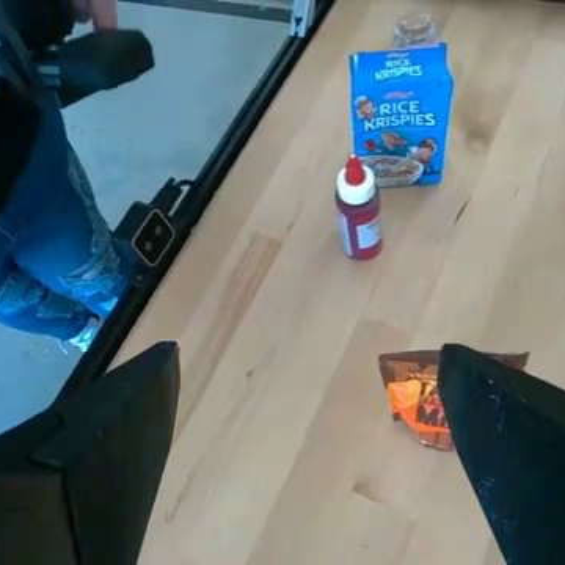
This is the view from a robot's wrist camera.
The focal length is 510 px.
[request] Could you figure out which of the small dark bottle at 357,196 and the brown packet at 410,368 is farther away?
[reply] the small dark bottle
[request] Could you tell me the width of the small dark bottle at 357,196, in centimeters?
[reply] 3.1 cm
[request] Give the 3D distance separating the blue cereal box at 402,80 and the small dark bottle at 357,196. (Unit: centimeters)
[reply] 9.2 cm
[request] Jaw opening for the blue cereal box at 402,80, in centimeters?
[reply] 7.5 cm
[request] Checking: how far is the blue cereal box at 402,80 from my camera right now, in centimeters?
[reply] 37.5 cm
